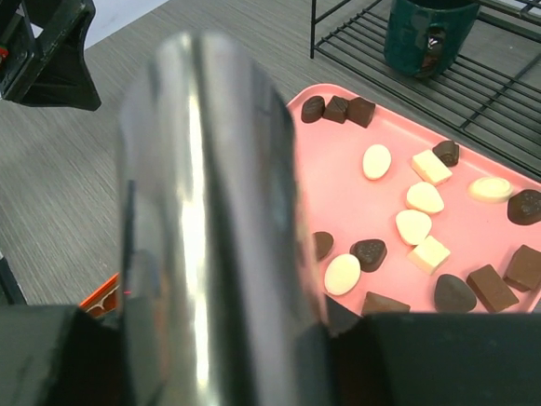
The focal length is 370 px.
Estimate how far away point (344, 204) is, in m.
0.368
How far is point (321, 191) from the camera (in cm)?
37.9
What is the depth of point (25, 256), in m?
0.395
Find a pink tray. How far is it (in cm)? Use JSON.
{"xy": [349, 206], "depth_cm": 36.5}
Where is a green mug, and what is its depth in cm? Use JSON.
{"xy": [430, 23], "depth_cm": 35.9}
